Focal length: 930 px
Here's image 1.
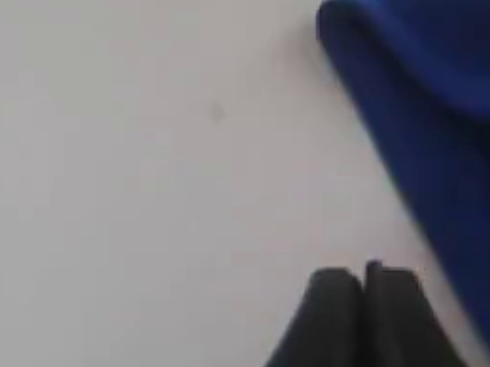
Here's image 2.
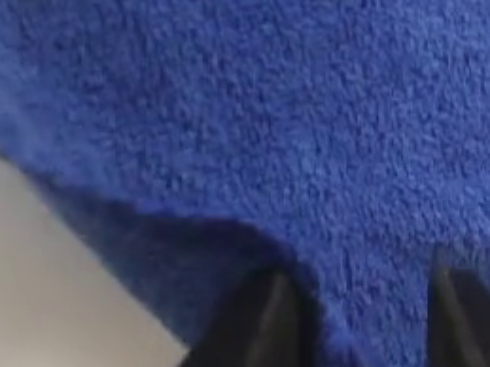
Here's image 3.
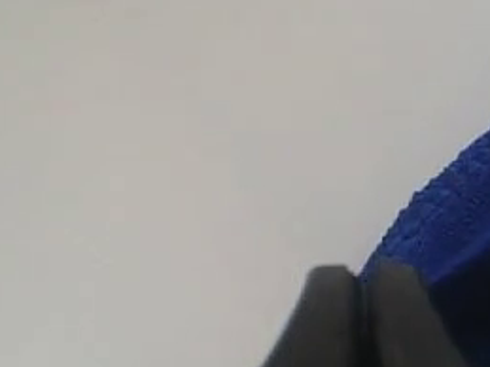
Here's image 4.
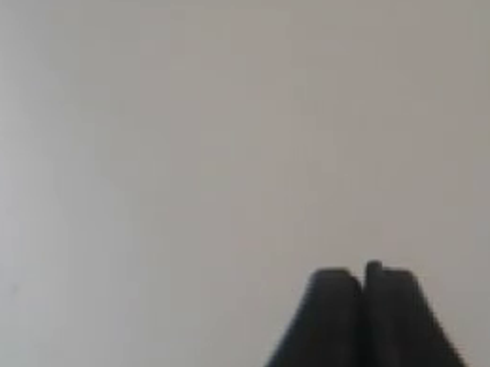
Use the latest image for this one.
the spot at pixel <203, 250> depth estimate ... 28.2 cm
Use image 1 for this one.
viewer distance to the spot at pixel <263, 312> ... 25.4 cm
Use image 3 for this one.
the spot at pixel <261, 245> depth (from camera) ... 22.2 cm
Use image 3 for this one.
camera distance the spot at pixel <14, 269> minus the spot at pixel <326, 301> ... 14.1 cm
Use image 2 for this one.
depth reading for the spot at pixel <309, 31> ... 13.8 cm
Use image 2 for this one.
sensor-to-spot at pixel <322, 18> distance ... 13.9 cm
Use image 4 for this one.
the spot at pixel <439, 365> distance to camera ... 9.1 cm
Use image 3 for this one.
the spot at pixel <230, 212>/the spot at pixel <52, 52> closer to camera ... The spot at pixel <230, 212>
